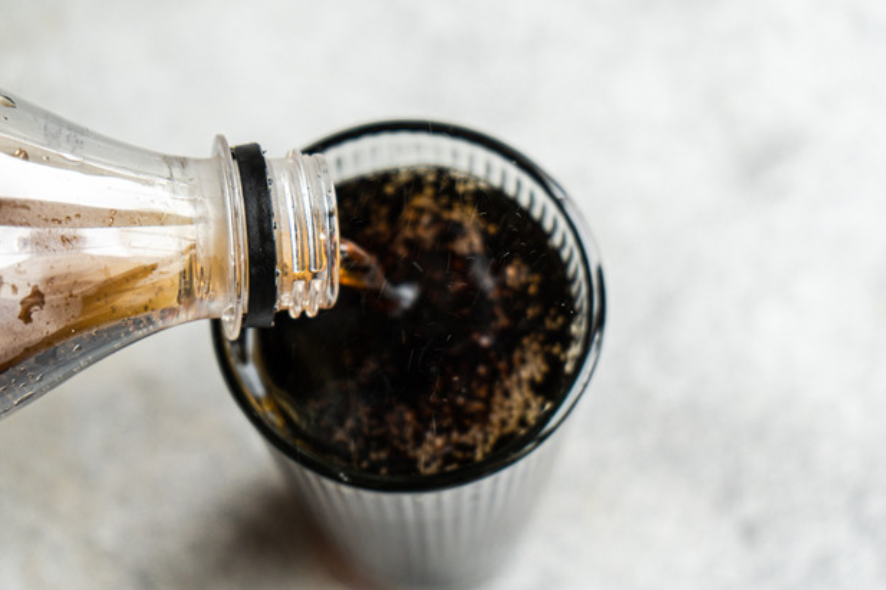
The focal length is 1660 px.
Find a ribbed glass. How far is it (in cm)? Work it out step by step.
Location: (460, 497)
Opposite edges: (404, 587), (481, 135)
Size in pixels = sqrt((481 - 404)^2 + (587 - 135)^2) = 459 px
Actual size: about 9.3 cm
Depth = focal length * actual size / size in pixels = 1660 * 9.3 / 459 = 33.6 cm
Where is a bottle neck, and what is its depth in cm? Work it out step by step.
Location: (285, 234)
Opposite edges: (280, 158), (292, 316)
Size in pixels = sqrt((292 - 280)^2 + (316 - 158)^2) = 158 px
Actual size: about 2.8 cm
Depth = focal length * actual size / size in pixels = 1660 * 2.8 / 158 = 29.4 cm
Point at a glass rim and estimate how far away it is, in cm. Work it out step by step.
Location: (506, 451)
Opposite edges: (333, 480), (557, 184)
Size in pixels = sqrt((557 - 333)^2 + (480 - 184)^2) = 371 px
Actual size: about 6.9 cm
Depth = focal length * actual size / size in pixels = 1660 * 6.9 / 371 = 30.9 cm
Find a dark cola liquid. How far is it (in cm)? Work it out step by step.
Location: (425, 329)
Opposite edges: (330, 458), (517, 205)
Size in pixels = sqrt((517 - 330)^2 + (458 - 205)^2) = 315 px
Actual size: about 6.3 cm
Depth = focal length * actual size / size in pixels = 1660 * 6.3 / 315 = 33.2 cm
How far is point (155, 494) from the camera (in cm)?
39.8
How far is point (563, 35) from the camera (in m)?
0.442
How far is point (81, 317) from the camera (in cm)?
28.2
